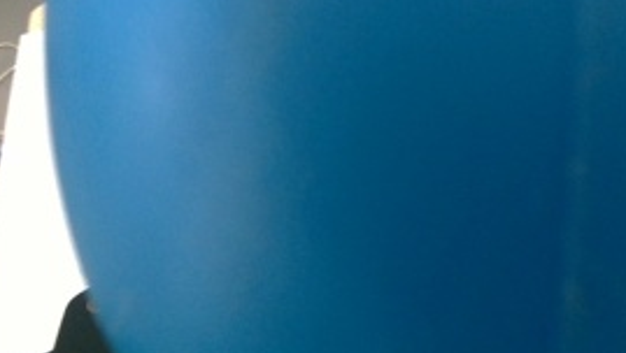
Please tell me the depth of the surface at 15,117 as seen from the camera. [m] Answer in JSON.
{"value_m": 0.424}
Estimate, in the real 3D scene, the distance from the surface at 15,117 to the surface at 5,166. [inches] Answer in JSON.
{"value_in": 2.2}
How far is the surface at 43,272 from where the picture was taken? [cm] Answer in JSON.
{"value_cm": 32.5}
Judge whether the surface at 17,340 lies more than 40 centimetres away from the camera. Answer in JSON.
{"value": false}
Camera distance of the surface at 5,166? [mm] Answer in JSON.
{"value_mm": 389}
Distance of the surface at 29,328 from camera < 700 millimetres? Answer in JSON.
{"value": true}
